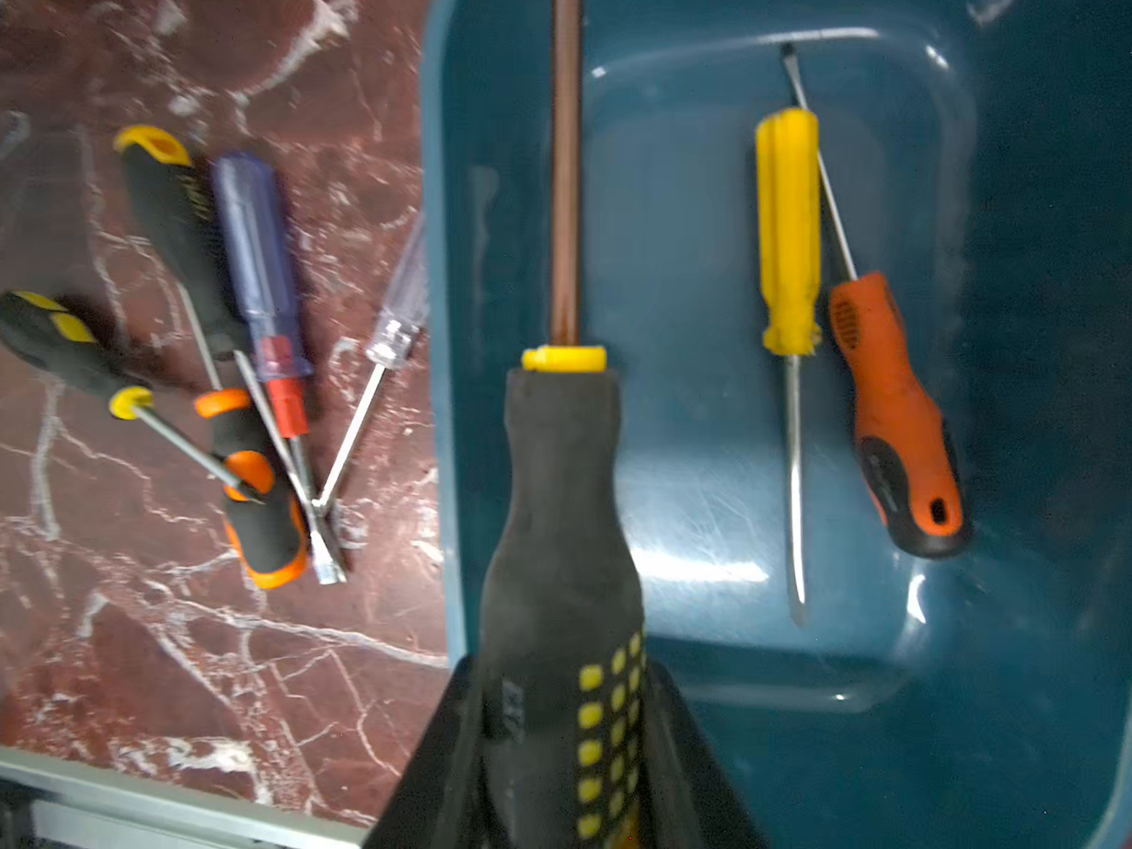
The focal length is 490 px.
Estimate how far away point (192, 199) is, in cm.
18.9
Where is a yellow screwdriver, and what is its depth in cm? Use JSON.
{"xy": [788, 132], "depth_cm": 14.4}
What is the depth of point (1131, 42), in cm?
10.3
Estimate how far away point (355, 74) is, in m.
0.188
